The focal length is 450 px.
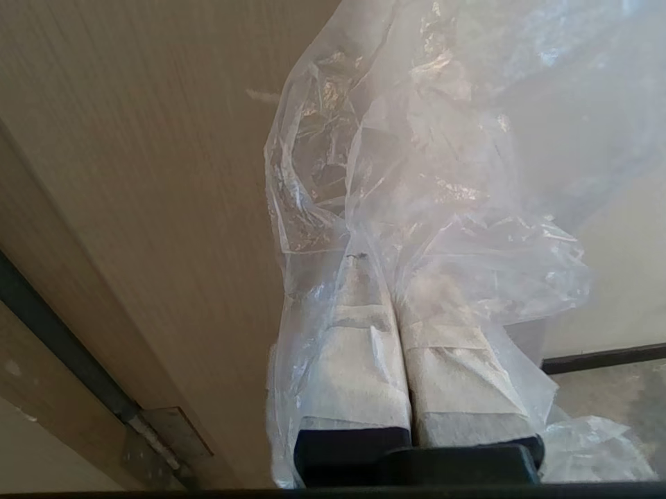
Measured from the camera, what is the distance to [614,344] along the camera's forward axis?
0.834m

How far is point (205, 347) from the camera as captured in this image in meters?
0.398

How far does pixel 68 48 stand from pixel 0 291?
20.4cm

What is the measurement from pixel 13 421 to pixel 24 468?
7.4cm

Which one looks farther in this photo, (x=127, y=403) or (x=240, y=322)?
(x=127, y=403)

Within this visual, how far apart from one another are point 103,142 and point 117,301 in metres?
0.145

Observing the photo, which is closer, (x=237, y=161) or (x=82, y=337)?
(x=237, y=161)

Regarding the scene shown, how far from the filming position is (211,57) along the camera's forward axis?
22.6cm

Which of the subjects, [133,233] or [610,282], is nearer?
[133,233]

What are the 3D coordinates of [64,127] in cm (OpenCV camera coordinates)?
(-14.4, -6.5, 24.6)

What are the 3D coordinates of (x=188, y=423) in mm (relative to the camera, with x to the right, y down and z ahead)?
(-162, 196, 507)

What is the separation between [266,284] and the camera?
0.346m

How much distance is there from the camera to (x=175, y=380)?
433 mm

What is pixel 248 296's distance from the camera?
35.4 cm

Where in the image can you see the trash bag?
[427,174]

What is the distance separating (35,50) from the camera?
0.217 m

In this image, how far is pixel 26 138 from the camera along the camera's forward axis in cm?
25.0

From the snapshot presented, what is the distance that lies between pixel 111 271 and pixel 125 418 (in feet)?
0.751
